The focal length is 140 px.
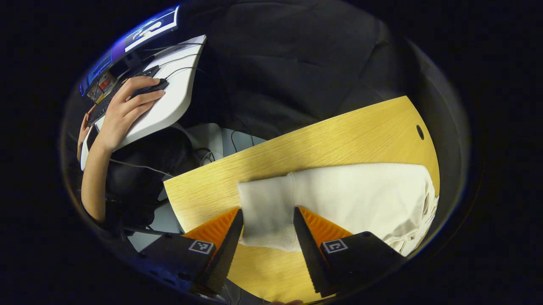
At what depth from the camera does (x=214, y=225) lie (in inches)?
3.88

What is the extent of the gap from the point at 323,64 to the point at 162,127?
2.133 feet

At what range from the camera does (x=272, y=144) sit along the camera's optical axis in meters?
0.17

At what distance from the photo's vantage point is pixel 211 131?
96.7 centimetres

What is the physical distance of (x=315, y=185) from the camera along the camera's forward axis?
0.502 feet

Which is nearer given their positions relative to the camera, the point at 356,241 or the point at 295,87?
the point at 356,241

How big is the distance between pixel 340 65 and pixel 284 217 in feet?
2.24

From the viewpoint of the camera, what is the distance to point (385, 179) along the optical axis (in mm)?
164

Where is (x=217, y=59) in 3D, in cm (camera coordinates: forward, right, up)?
(47.1, -25.9, 53.7)

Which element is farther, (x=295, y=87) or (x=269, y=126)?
(x=269, y=126)

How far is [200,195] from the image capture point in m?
0.14

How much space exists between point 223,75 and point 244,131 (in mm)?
517

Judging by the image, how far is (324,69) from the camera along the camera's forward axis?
480mm

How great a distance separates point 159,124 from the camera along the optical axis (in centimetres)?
15.1

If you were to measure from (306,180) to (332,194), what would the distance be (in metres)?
0.04

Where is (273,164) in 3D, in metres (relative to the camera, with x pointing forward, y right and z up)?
(0.160, 0.004, -0.013)

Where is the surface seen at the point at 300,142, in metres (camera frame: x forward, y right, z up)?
(0.171, 0.039, 0.017)

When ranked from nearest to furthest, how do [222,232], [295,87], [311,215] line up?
[222,232]
[311,215]
[295,87]

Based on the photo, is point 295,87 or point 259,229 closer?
point 259,229

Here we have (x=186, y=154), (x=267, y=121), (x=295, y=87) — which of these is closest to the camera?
(x=186, y=154)

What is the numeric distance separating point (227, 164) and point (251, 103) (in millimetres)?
799

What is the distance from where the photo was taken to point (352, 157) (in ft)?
0.57

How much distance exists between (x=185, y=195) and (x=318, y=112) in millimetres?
883
